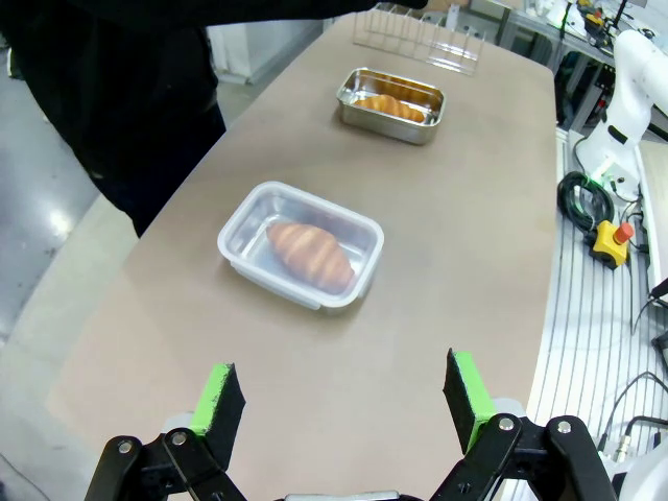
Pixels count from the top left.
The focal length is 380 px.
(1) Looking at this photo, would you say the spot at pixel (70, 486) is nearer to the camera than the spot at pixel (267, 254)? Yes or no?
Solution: No.
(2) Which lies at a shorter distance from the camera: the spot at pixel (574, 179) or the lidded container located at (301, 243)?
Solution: lidded container located at (301, 243)
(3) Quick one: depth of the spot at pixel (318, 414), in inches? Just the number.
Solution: 16
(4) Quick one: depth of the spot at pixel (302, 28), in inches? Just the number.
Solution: 93
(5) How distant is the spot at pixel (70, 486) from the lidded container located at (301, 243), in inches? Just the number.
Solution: 57
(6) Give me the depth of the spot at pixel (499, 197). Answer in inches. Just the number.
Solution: 23
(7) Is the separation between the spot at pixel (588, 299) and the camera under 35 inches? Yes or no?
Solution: Yes.
